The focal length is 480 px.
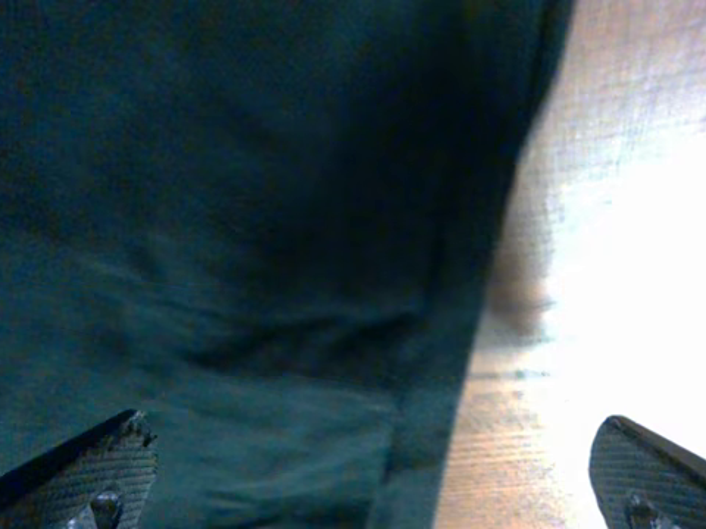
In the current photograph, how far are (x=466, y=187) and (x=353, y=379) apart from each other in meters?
0.059

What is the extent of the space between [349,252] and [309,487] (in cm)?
8.1

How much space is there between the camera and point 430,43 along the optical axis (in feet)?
0.286

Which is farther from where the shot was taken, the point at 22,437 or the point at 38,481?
the point at 22,437

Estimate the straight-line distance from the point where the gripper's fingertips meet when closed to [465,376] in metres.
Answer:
0.036

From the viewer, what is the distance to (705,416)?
11.4cm

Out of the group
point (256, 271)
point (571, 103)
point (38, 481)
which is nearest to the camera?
point (38, 481)

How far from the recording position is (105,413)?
0.479ft

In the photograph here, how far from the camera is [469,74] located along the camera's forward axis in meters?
0.089

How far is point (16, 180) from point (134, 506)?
0.080m

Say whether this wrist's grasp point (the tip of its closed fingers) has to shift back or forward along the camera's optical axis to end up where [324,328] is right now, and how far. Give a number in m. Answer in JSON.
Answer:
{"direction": "forward", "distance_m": 0.025}

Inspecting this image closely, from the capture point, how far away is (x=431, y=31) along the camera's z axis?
86 millimetres

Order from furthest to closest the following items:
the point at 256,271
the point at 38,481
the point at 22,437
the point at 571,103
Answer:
the point at 22,437
the point at 256,271
the point at 571,103
the point at 38,481

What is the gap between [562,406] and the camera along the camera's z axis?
11.9cm

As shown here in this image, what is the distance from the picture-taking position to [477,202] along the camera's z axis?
0.100m

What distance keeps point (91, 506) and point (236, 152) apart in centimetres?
7.0

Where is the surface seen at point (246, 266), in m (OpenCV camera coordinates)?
(-0.025, 0.001, 0.116)

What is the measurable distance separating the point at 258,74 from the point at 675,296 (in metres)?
0.101

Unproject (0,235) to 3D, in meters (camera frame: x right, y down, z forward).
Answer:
(-0.089, -0.007, 0.123)

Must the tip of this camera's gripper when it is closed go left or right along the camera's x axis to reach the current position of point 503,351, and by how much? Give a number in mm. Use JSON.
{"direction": "right", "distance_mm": 33}

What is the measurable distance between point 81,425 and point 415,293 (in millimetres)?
113

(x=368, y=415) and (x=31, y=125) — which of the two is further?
(x=368, y=415)

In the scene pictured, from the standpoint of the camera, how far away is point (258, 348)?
0.126 m

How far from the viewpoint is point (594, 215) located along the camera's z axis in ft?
0.319

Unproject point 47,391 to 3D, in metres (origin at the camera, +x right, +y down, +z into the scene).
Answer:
(-0.090, 0.038, 0.144)

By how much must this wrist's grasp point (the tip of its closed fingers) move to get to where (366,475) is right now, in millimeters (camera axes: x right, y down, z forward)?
(1, 28, 46)

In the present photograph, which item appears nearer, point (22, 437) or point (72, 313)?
point (72, 313)
